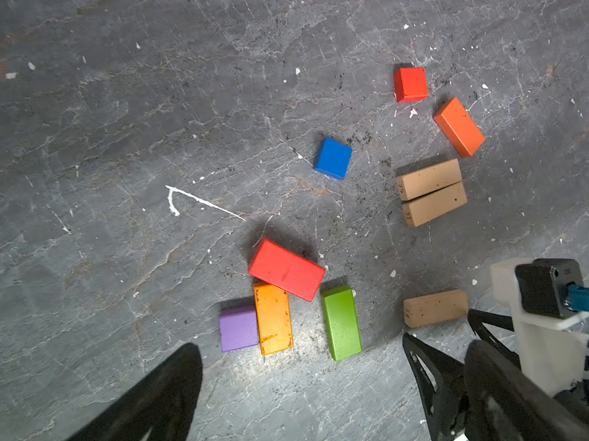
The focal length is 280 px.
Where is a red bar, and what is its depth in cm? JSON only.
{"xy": [276, 266], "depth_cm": 23.3}
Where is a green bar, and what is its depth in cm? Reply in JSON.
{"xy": [339, 299], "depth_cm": 26.6}
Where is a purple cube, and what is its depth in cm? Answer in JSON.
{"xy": [238, 319], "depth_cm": 23.8}
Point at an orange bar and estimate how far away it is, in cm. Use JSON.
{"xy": [273, 314], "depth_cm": 24.8}
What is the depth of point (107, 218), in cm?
22.1
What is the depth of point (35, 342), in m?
0.207
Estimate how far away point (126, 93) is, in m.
0.225
